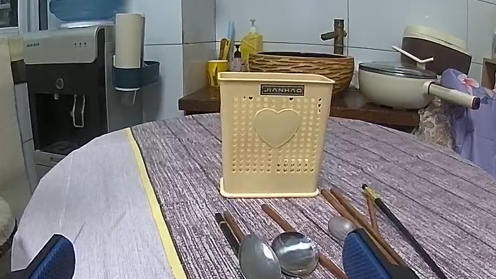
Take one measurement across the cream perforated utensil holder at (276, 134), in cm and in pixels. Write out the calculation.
Physical span ≈ 12.7 cm
Opposite edges: (221, 134), (324, 134)
Span in the image = 324 - 221 = 103 px
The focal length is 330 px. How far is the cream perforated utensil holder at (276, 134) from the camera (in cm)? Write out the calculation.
Depth = focal length × physical span / span in the image = 330 × 12.7 / 103 = 40.7 cm
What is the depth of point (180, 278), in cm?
27.6
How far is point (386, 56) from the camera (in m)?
1.251
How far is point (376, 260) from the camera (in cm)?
8.6
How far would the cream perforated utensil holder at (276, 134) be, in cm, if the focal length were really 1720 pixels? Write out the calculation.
Depth = focal length × physical span / span in the image = 1720 × 12.7 / 103 = 212.1 cm
